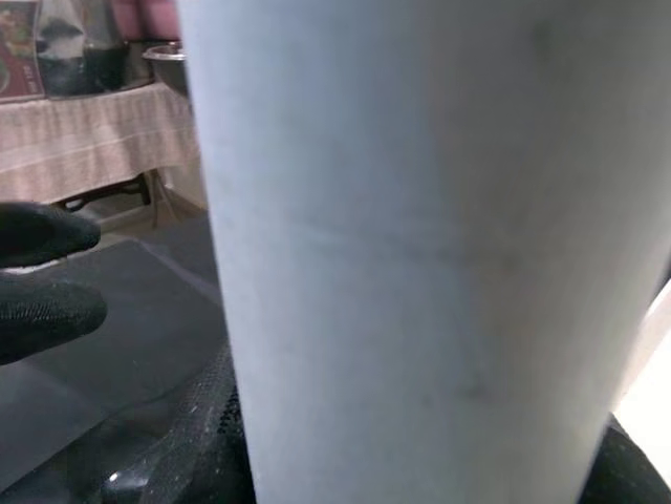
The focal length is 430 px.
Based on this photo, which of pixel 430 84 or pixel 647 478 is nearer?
pixel 430 84

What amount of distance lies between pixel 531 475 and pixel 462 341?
1.07 inches

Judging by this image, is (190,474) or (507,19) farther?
(190,474)

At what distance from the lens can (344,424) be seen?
0.183ft

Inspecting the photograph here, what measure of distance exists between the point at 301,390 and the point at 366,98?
3.7 centimetres

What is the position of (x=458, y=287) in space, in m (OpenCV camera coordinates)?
(0.014, 0.005, 0.047)

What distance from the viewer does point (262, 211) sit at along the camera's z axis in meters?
0.048

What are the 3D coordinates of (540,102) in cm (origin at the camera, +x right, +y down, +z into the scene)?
(1.9, -1.4, 4.0)

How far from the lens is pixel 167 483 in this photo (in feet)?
0.198

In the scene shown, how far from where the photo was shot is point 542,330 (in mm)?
50

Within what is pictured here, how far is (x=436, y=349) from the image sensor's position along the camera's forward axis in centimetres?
5.0

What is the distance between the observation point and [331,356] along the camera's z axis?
0.170 feet

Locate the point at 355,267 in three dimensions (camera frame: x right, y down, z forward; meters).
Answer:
(0.002, 0.002, 0.047)

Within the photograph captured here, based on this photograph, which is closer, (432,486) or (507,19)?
(507,19)

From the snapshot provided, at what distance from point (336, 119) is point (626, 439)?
6.8 cm

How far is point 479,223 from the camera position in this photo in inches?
1.75

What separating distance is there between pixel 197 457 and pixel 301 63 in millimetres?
56

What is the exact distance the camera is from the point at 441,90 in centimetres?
4.0

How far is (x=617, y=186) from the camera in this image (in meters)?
0.045

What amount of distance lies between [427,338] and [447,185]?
18mm
